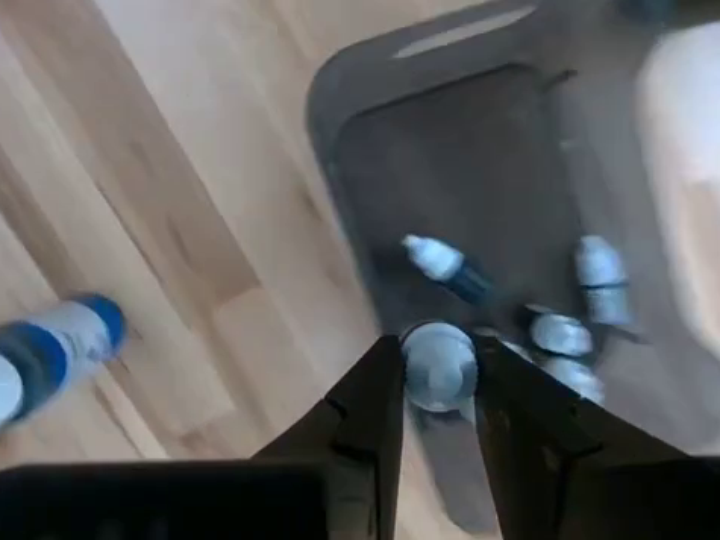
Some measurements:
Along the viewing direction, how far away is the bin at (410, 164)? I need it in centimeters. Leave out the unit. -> 25.4
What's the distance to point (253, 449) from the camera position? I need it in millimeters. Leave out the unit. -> 269
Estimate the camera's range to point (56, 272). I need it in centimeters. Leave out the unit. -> 24.8
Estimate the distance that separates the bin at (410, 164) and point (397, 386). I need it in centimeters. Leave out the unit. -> 18.9
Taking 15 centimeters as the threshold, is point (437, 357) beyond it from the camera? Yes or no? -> no
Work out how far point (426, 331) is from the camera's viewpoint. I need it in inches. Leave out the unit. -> 3.9
